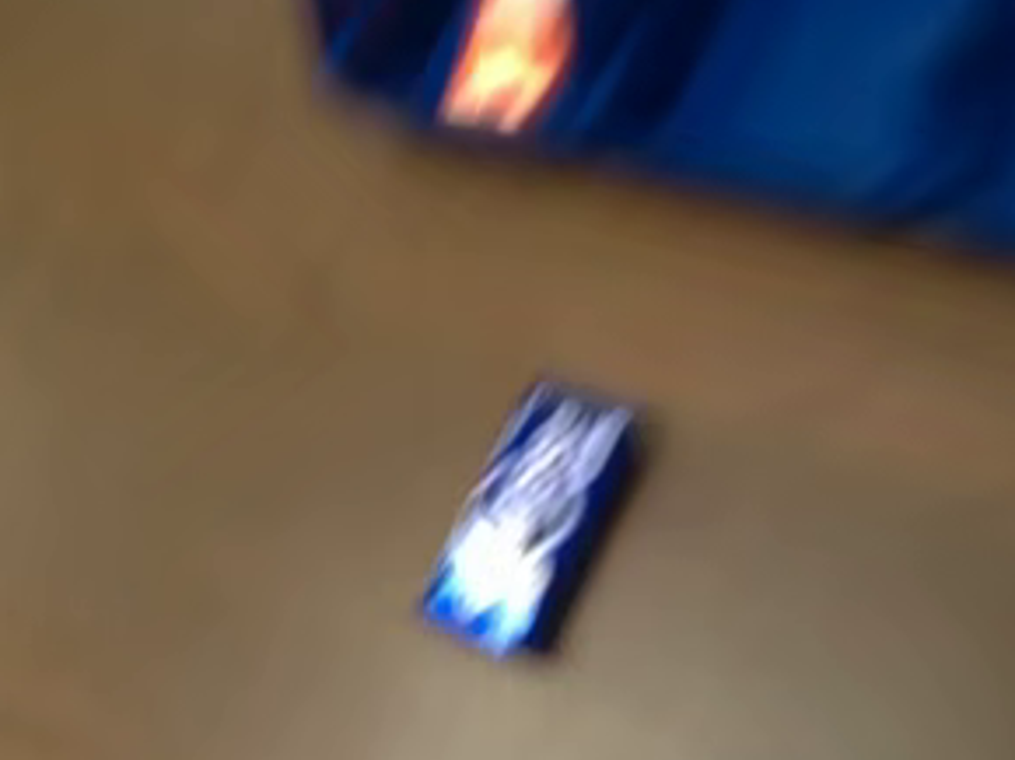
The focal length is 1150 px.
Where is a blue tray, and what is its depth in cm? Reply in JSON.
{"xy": [999, 64], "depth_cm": 30.6}
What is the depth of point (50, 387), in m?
0.450
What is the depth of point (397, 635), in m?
0.356
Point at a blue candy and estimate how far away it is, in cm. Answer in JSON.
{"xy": [533, 520], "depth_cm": 32.6}
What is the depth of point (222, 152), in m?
0.457
